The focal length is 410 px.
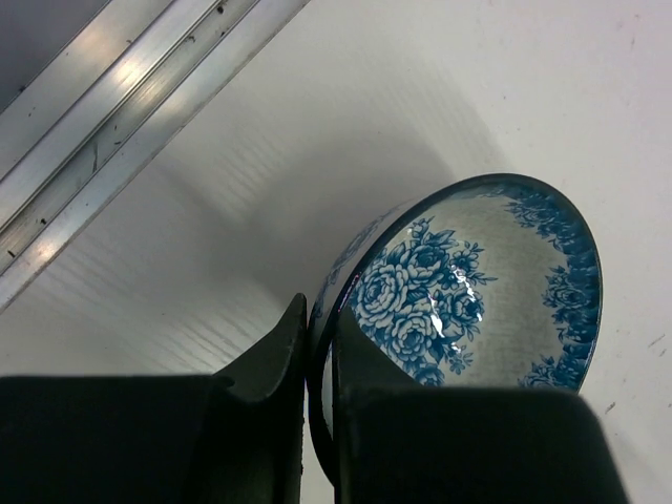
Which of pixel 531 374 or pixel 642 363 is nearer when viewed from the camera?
pixel 531 374

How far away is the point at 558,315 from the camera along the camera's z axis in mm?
164

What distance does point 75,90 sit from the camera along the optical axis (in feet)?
0.456

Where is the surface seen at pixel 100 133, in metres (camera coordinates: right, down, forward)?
(-0.083, -0.042, 0.139)

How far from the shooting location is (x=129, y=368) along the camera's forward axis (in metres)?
0.149

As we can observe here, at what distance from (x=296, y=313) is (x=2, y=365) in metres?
0.101

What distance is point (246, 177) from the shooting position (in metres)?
0.147

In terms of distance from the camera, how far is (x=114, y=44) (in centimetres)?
13.9

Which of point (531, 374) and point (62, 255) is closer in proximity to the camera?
point (62, 255)

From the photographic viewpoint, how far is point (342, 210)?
163mm

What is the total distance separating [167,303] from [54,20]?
101 mm

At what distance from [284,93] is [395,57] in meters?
0.046

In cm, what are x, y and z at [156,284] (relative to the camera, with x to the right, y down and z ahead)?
(-6.6, 1.0, 14.5)

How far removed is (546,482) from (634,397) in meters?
0.310

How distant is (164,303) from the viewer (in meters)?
0.148

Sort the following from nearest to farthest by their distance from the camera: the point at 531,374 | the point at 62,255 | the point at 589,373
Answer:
the point at 62,255 < the point at 531,374 < the point at 589,373

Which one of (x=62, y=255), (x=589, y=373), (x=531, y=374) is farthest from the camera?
(x=589, y=373)

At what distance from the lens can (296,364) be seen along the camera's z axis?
9.6 centimetres

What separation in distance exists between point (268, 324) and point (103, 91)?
10.2cm

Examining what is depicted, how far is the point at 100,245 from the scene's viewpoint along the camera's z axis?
5.35 inches

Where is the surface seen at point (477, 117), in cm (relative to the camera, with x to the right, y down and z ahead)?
(5.7, -5.9, 17.4)

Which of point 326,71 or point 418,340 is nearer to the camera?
point 326,71

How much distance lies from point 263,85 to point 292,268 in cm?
6.8
